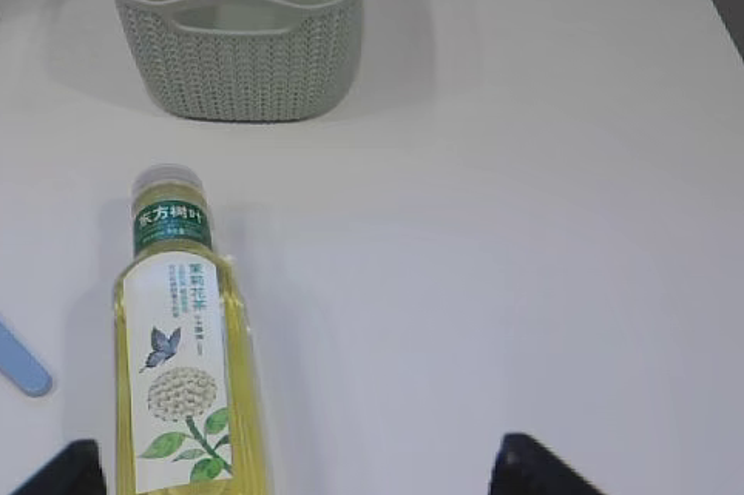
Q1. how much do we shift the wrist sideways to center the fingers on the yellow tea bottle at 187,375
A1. left: 0.042 meters

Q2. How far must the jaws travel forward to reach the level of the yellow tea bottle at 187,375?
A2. 0.176 meters

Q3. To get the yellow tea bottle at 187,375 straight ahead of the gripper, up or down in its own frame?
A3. down

